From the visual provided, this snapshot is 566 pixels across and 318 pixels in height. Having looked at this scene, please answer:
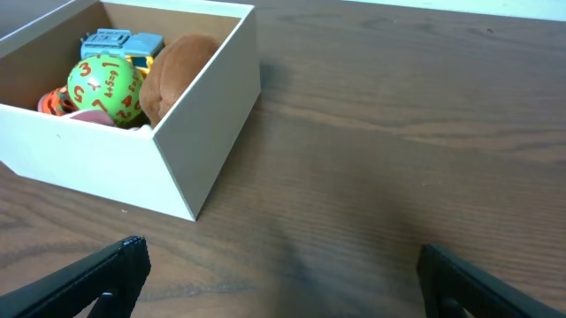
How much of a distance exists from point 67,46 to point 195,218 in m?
0.23

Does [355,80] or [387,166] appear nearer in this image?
[387,166]

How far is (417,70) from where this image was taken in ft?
1.26

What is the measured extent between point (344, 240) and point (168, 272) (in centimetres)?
13.8

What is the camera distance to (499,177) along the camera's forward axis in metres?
0.27

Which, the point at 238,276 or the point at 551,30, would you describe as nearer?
the point at 238,276

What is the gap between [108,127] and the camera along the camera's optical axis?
169 millimetres

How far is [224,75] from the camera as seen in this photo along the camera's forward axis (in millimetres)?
242

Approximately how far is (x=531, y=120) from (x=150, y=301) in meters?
0.42

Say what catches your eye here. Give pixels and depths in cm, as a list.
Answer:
- ball [109, 86]: 25.6 cm
- container [190, 124]: 20.3 cm

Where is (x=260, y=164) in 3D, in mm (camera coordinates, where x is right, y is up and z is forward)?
(-19, -7, 281)

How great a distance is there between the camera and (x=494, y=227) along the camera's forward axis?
0.774 ft

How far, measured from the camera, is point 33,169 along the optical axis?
251 mm

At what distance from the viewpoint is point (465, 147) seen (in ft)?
0.97

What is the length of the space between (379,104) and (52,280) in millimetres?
334

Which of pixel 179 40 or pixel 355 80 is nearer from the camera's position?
pixel 179 40

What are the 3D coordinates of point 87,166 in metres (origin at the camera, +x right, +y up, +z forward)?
(-0.145, -0.007, 0.214)

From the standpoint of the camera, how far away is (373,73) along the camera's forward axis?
0.38 metres
